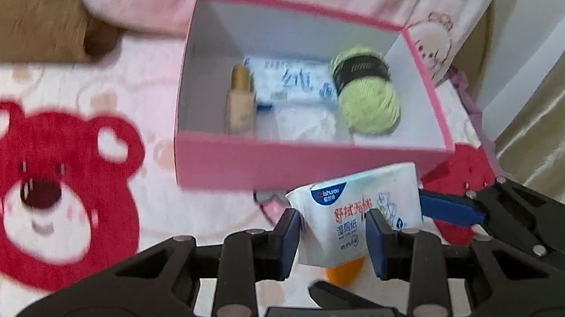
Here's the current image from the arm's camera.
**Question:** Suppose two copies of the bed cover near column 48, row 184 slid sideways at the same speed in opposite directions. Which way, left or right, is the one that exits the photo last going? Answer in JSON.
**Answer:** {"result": "right"}

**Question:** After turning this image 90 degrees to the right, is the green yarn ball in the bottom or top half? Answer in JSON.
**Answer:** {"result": "bottom"}

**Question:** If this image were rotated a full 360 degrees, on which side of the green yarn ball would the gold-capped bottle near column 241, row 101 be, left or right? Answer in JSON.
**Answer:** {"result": "left"}

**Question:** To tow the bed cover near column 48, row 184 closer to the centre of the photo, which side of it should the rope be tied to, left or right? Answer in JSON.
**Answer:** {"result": "right"}

